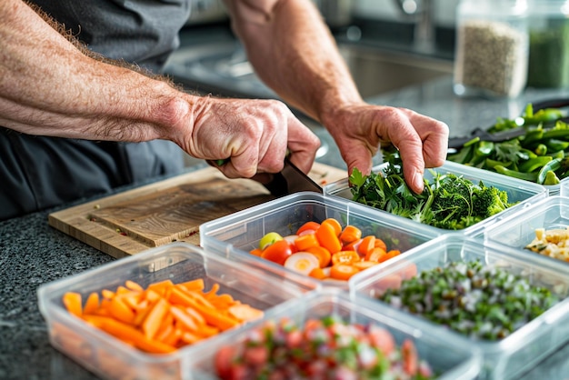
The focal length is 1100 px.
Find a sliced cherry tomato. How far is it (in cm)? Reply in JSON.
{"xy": [302, 263], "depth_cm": 81.9}
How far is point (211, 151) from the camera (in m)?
0.956
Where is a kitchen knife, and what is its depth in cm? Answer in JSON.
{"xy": [291, 181], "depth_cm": 98.5}
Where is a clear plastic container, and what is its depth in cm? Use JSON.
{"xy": [296, 215], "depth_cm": 92.9}
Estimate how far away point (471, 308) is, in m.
0.741
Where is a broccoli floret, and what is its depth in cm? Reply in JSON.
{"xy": [452, 197], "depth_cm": 91.0}
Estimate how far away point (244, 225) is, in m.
0.895
